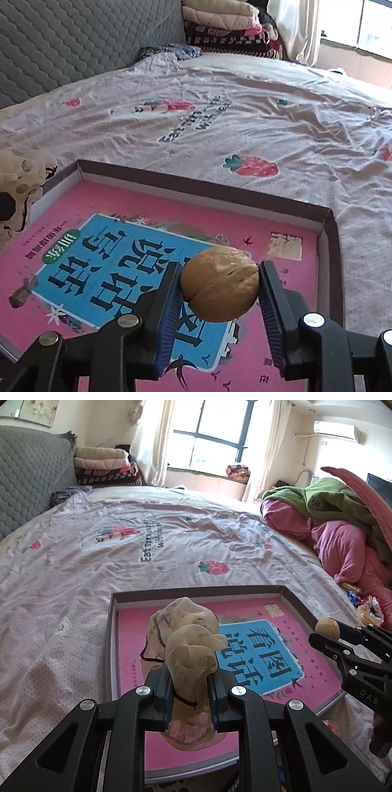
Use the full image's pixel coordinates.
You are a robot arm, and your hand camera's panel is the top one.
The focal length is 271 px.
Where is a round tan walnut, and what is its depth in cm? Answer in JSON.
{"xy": [219, 283], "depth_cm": 10.0}
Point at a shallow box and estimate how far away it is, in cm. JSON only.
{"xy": [330, 239], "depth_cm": 22.6}
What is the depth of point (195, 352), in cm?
15.4
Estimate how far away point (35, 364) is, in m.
0.05
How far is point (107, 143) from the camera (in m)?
0.39
